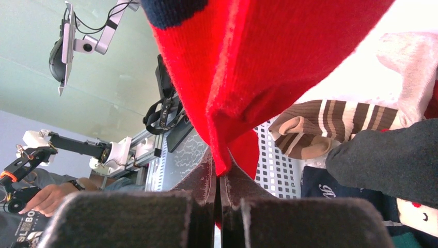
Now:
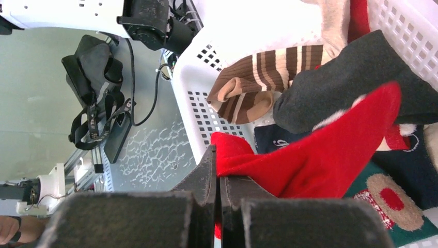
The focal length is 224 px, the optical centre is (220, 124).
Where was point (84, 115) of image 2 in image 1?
[160, 105]
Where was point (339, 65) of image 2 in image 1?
[406, 137]
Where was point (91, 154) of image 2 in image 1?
[155, 138]
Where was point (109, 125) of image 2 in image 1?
[177, 119]
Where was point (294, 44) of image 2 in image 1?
[368, 100]
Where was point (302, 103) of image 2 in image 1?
[358, 160]
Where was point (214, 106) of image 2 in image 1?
[273, 135]
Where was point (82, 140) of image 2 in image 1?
[152, 125]
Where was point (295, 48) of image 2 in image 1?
[367, 105]
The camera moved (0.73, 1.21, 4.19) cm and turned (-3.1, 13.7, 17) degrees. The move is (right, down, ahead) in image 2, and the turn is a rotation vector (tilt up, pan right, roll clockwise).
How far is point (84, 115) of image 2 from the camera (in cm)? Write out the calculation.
Same point in image 1: (160, 105)
Lens distortion: small
Corrected for the turn = (160, 105) rotated by (3.1, -13.7, -17) degrees = (92, 119)
Shift in x = 92 − 84 = 8 px, too small to triangulate
Depth by eye ≈ 72.8 cm
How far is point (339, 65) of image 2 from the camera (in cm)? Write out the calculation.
Same point in image 1: (406, 137)
Lens distortion: small
Corrected for the turn = (406, 137) rotated by (3.1, -13.7, -17) degrees = (325, 84)
Shift in y = 84 − 65 = 19 px
Pixels from centre = 84 − 124 = -40 px
Depth = (focal length × move down − pixels from centre × move ahead) / shift = (224 × 1.21 − (-40) × 4.19) / 19 = (271.04 − (-167.6)) / 19 = 438.64 / 19 = 23.1 cm
